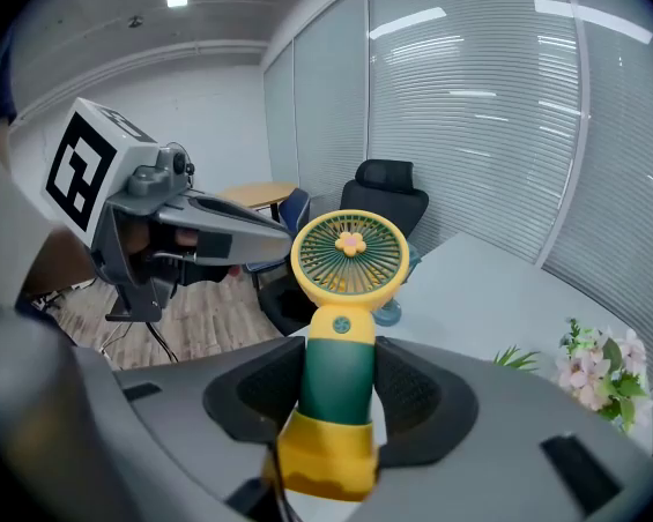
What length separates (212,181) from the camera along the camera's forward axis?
230.9 cm

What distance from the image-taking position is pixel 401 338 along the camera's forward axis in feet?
1.036

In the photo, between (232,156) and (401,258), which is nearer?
(401,258)

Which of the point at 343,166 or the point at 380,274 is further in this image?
the point at 343,166

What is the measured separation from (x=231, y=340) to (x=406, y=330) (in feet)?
3.928

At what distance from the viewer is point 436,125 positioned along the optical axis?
2.000ft

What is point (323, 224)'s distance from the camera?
0.408ft

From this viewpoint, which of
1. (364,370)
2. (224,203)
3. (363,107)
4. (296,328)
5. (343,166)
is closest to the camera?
(364,370)

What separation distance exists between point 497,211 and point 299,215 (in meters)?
1.039

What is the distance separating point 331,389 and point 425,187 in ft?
3.284

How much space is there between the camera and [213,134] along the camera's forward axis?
1.988m

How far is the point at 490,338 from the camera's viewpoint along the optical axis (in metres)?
0.274

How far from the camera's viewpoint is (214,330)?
1148 millimetres

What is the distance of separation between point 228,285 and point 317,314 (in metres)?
1.730

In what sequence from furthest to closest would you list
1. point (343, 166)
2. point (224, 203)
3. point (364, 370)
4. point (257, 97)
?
point (257, 97) > point (343, 166) > point (224, 203) > point (364, 370)

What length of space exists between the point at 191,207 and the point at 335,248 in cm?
10.8

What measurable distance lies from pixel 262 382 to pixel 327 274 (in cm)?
6.7

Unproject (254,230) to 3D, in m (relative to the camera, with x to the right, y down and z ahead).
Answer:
(-0.052, -0.022, 0.121)

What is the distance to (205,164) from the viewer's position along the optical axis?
213.8 cm

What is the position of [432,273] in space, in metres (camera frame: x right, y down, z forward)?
(0.319, 0.039, 0.473)

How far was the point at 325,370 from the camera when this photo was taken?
3.15 inches

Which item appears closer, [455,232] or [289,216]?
[455,232]

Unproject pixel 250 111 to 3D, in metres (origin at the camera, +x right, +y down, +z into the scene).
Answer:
(-1.219, -2.282, 2.077)
